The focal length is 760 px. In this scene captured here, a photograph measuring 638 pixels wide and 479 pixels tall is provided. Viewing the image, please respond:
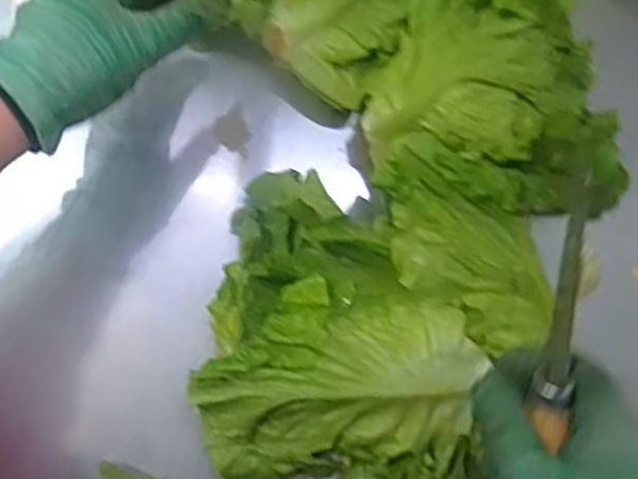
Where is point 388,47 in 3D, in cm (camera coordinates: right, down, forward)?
(4.2, -12.1, 47.2)

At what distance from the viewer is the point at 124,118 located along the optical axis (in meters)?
0.59

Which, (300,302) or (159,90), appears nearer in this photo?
(300,302)

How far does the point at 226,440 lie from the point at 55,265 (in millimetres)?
219

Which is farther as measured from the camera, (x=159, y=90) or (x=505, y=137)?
(x=159, y=90)

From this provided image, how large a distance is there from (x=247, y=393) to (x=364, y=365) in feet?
0.22

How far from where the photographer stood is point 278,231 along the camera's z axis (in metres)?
0.47

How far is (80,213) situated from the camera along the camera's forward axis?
583 mm

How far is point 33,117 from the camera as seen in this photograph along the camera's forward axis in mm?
324

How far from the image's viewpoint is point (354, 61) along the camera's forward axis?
1.574ft

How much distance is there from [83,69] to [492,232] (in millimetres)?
256

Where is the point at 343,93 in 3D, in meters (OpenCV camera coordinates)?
(0.014, -0.095, 0.490)

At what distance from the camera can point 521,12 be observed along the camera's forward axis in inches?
17.17

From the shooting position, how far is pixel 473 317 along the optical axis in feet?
1.51

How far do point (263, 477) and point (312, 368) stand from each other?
7.6cm

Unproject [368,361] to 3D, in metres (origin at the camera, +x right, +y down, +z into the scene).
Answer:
(0.024, 0.064, 0.430)

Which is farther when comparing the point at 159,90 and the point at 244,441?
the point at 159,90

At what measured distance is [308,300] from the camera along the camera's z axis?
1.426ft

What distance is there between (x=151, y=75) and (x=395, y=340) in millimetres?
295

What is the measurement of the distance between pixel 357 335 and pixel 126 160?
26.3 centimetres

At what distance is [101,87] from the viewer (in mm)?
340
